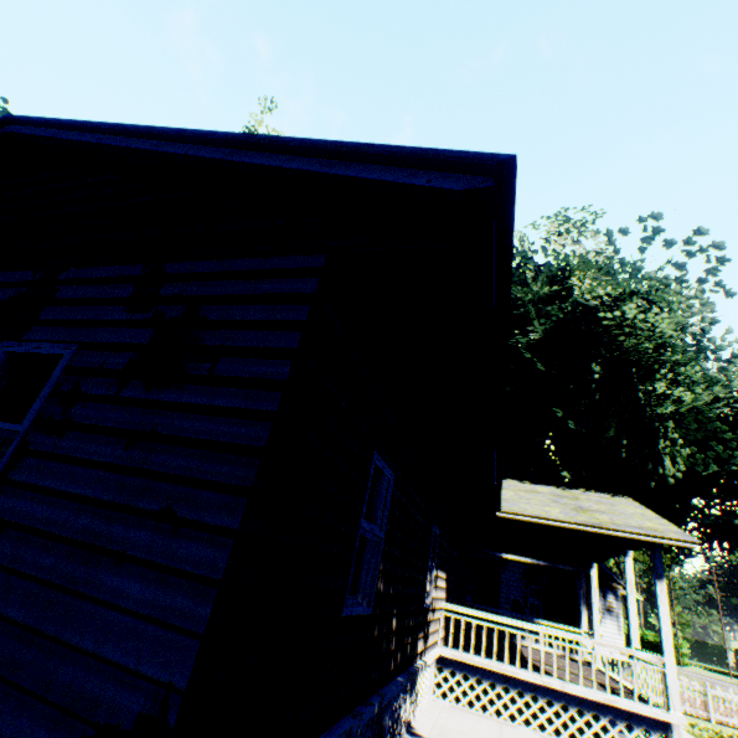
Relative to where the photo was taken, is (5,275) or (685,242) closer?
(5,275)

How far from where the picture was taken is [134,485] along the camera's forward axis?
8.15ft

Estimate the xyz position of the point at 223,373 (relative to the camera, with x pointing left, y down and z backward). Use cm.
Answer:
(101, 3, -274)

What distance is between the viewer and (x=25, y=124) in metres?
5.00

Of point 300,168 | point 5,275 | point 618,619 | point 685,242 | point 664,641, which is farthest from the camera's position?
point 618,619

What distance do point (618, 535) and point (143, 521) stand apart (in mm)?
10796

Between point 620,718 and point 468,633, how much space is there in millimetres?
8683

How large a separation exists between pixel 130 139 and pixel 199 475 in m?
3.54

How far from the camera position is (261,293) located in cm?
304

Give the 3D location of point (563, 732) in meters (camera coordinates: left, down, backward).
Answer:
(-4.18, 7.83, -8.69)

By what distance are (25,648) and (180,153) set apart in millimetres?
3661

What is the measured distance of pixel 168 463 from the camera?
2.50 metres

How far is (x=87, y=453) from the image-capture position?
8.92ft

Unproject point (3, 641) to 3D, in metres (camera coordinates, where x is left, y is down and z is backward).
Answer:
(2.07, 1.54, -2.20)

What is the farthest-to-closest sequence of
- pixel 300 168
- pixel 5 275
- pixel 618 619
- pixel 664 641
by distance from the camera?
pixel 618 619
pixel 664 641
pixel 5 275
pixel 300 168

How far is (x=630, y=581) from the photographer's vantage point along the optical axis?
37.9ft

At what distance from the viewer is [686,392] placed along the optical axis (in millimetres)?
13699

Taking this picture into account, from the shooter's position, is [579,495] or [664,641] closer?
[664,641]

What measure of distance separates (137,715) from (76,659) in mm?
495

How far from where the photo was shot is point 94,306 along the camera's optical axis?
355cm

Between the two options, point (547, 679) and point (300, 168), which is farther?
point (547, 679)

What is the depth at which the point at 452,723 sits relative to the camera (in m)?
8.19

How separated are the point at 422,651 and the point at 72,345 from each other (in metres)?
8.34
